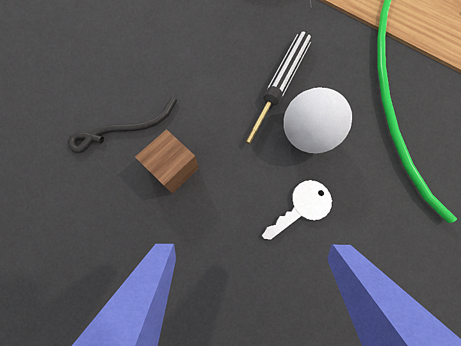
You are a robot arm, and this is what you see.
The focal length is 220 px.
Operator: In the left-right direction, how far is the cube from the fingers?
Robot: left 4.2 centimeters
Operator: L/R offset to the screwdriver from the tips?
Robot: right 3.1 centimeters
Operator: how far up or down should you move the gripper, in its own frame, to line up on the ball?
Robot: up 3.4 centimeters
Operator: How far forward of the tool tip is the cube, along the tool axis?
Robot: approximately 5.4 centimeters
